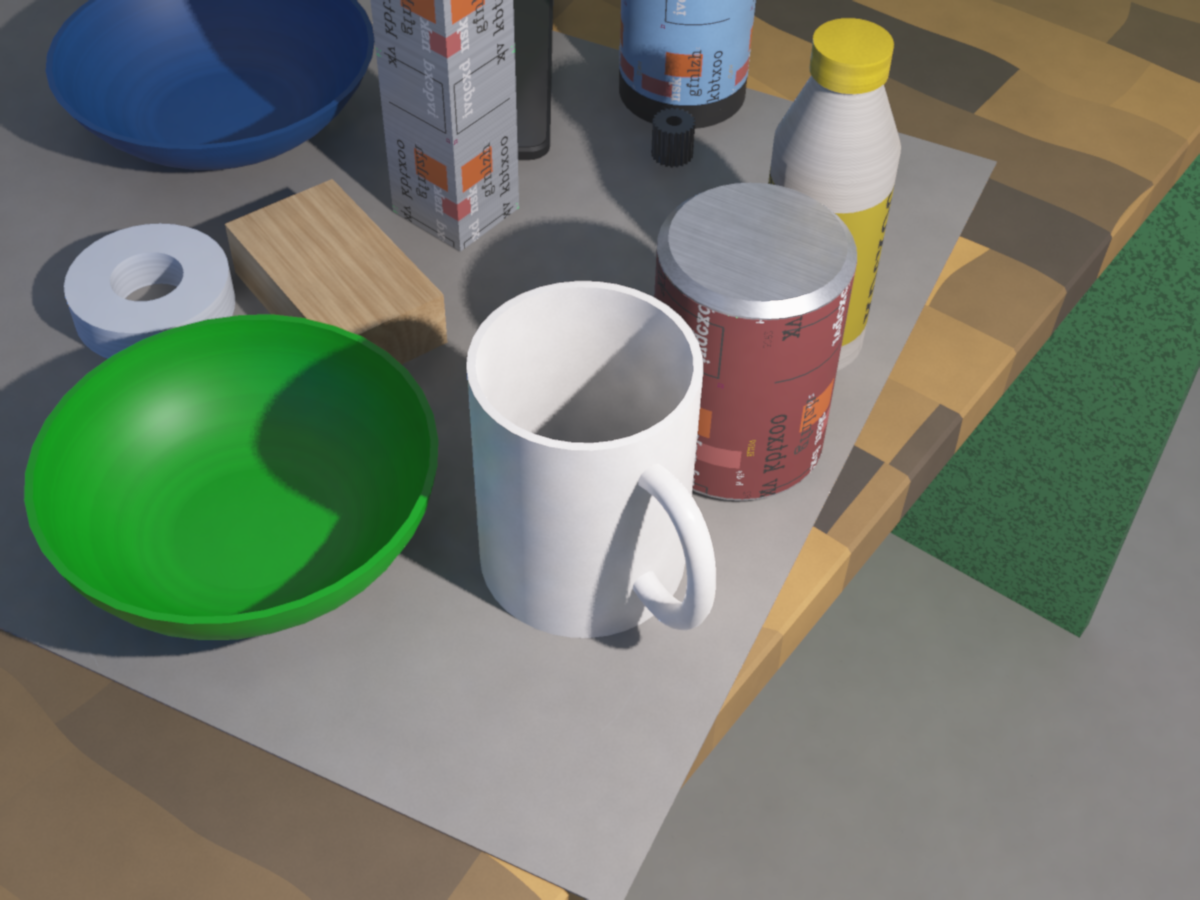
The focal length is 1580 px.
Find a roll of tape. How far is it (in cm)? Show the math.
Location: (138, 268)
Edges: (70, 309), (224, 255)
Span in pixels = sqrt((224 - 70)**2 + (309 - 255)**2) = 163 px
Real span ~ 7.0 cm
Depth = focal length * real span / span in pixels = 1580 * 7.0 / 163 = 67.9 cm
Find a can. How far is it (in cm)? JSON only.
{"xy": [758, 329], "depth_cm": 56.5}
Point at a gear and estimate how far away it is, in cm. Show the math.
Location: (673, 137)
Edges: (670, 166), (675, 109)
Span in pixels = sqrt((675 - 670)**2 + (166 - 109)**2) = 57 px
Real span ~ 2.8 cm
Depth = focal length * real span / span in pixels = 1580 * 2.8 / 57 = 77.6 cm
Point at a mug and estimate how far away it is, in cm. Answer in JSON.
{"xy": [589, 502], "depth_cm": 53.6}
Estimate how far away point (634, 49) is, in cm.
78.2
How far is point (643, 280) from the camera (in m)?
0.728
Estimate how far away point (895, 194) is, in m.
0.771
